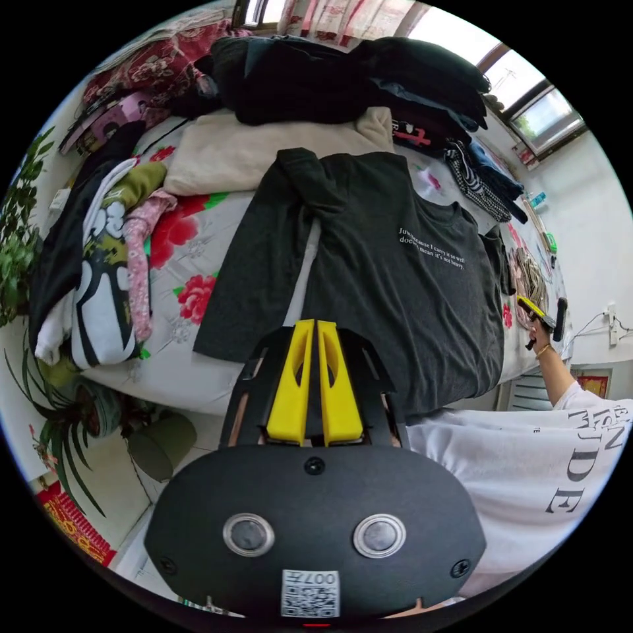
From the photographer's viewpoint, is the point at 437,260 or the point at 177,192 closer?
the point at 177,192

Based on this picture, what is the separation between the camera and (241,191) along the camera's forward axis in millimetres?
307

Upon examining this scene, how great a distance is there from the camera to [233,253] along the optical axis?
285 millimetres

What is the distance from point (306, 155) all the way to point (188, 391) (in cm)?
46.3

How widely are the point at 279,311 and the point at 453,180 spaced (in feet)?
2.67

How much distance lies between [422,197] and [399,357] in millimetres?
450

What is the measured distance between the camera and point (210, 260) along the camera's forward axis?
0.934ft

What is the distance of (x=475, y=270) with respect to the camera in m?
0.39

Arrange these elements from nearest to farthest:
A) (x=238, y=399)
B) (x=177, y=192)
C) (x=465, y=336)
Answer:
1. (x=238, y=399)
2. (x=177, y=192)
3. (x=465, y=336)

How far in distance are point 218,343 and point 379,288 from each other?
0.946ft

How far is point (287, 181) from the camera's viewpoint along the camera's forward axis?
294 millimetres

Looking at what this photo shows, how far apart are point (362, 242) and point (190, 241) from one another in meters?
0.33

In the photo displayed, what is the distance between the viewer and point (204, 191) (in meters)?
0.27

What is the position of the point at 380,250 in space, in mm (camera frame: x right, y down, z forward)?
(122, -140, 337)

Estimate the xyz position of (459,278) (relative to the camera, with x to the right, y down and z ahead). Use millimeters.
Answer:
(348, -106, 375)

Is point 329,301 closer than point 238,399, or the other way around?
point 238,399

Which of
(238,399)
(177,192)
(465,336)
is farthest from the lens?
(465,336)

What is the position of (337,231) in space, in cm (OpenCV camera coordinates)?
(3.4, -16.8, 32.0)

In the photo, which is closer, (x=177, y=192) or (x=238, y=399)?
(x=238, y=399)

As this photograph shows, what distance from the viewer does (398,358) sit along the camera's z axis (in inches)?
12.36

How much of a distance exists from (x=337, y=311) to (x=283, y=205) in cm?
22.4

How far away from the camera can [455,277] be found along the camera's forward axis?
373 millimetres

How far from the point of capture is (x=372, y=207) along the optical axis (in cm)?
33.9
